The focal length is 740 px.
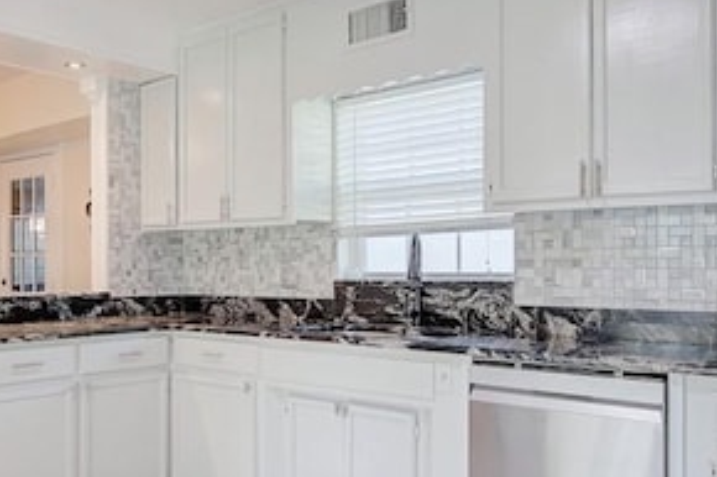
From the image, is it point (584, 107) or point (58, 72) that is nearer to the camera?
point (584, 107)

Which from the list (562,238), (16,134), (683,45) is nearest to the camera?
(683,45)

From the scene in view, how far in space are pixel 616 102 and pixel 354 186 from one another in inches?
52.2

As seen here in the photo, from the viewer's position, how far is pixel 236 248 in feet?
13.2

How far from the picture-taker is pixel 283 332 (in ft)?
10.3

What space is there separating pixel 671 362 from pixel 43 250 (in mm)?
4535

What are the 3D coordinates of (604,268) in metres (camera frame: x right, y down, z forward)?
(0.90, 0.11, 2.94)

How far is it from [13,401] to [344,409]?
1.35m

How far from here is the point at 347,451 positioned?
2906 mm

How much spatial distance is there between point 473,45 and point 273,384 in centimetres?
159

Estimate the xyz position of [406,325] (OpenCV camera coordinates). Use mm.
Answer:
(196, 388, 3362)

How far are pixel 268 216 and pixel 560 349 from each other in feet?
4.97

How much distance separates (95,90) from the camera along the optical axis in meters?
3.96

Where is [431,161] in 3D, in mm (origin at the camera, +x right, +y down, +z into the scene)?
(303, -338, 3391)

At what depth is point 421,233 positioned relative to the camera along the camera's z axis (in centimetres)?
345

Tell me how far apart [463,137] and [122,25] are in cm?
175

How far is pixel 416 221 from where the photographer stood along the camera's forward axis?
3.42m

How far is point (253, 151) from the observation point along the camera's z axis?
11.9ft

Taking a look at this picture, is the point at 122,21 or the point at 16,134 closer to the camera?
the point at 122,21

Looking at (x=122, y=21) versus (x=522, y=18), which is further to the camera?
(x=122, y=21)

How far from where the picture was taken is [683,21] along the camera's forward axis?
256 centimetres

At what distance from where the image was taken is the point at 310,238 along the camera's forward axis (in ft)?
12.3

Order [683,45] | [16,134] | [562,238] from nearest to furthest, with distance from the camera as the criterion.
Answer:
[683,45] → [562,238] → [16,134]
